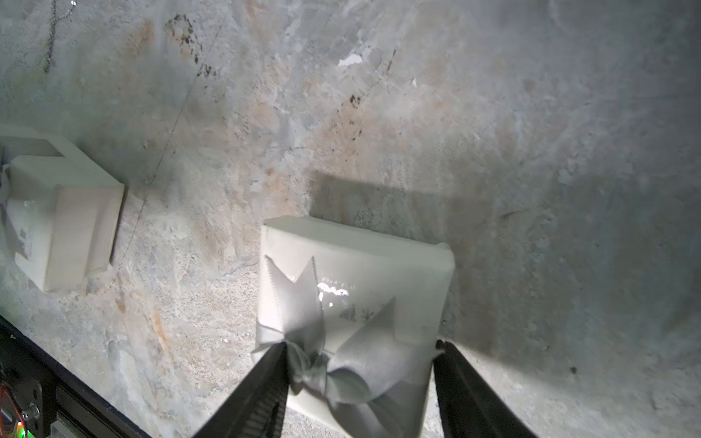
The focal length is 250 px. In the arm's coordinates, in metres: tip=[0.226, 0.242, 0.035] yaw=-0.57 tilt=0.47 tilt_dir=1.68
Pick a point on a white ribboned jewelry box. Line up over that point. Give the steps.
White ribboned jewelry box: at (373, 268)
Spot straight below the gripper: (358, 356)
Gap right in the picture ≈ 0.008 m
Gap up in the picture ≈ 0.035 m
Picture right, in the arm's axes = (cos(yaw), sin(yaw)) = (cos(-0.57), sin(-0.57)) = (0.842, -0.540)
Picture up, in the arm's axes = (-sin(yaw), cos(yaw)) = (0.540, 0.842)
Move = gap right · picture right + gap up · picture up = 0.008 · (0.842, -0.540) + 0.035 · (0.540, 0.842) = (0.026, 0.025) m
New position = tip + move = (0.226, 0.242) + (0.026, 0.025) = (0.252, 0.267) m
Length of the move = √(0.026² + 0.025²) = 0.036 m
Lined up to begin with (within 0.02 m)? 0.036 ≥ 0.02, so no
